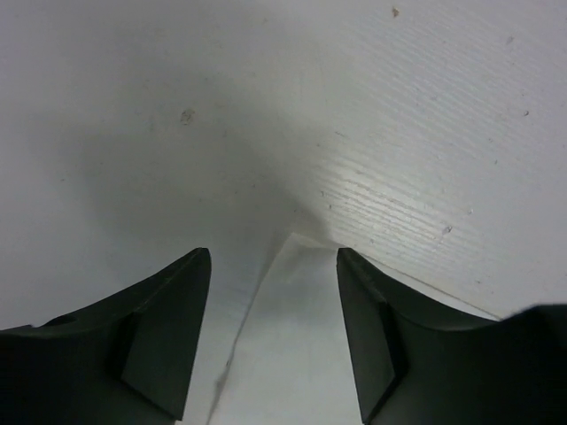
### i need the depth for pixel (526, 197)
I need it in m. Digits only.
0.170

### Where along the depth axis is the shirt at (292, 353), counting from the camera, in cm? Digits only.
18.2

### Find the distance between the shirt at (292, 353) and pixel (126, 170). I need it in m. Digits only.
0.123

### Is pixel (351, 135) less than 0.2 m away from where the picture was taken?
yes

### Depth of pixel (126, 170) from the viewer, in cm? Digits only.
15.4

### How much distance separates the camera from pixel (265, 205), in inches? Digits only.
6.4

